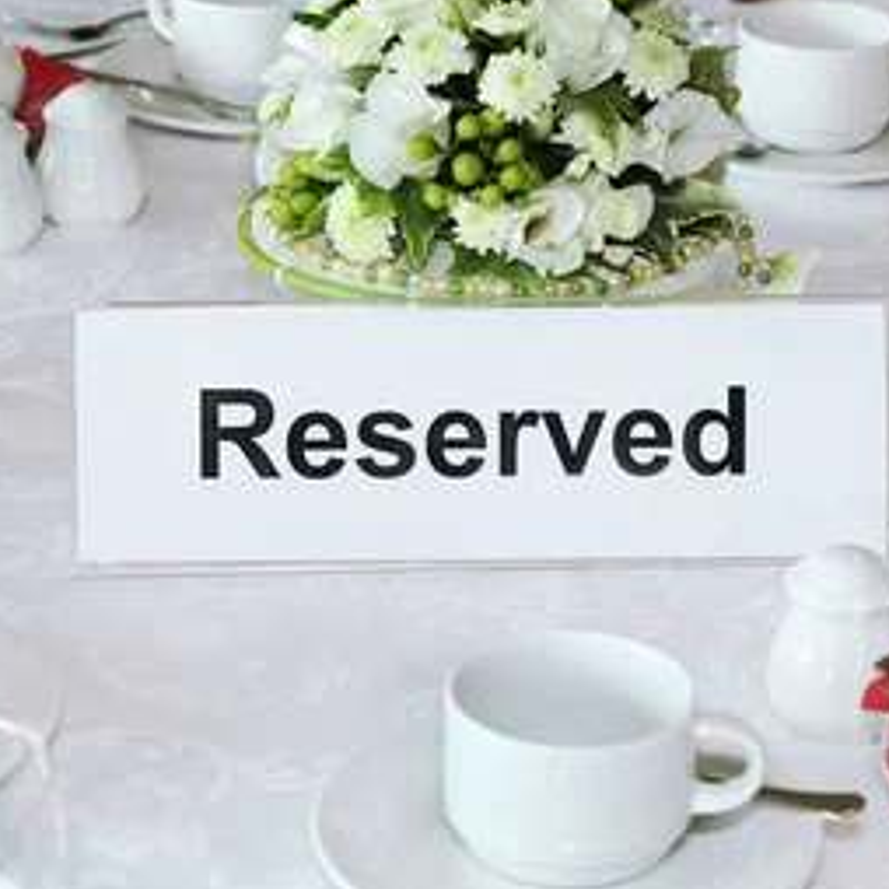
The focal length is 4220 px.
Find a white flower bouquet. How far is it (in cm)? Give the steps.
Position in the image: (495, 120)
Opposite edges: (264, 106), (740, 141)
Apparent size = sqrt((740 - 264)^2 + (141 - 106)^2) = 477 px
True size ≈ 18.3 cm
Depth = focal length * true size / apparent size = 4220 * 18.3 / 477 = 161.9 cm
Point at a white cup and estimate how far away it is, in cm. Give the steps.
Position in the image: (582, 757)
Opposite edges: (446, 754), (764, 764)
Apparent size = sqrt((764 - 446)^2 + (764 - 754)^2) = 318 px
True size ≈ 9.8 cm
Depth = focal length * true size / apparent size = 4220 * 9.8 / 318 = 130.1 cm
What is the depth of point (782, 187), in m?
1.884
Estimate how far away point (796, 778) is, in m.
1.374
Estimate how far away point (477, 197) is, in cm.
159.5
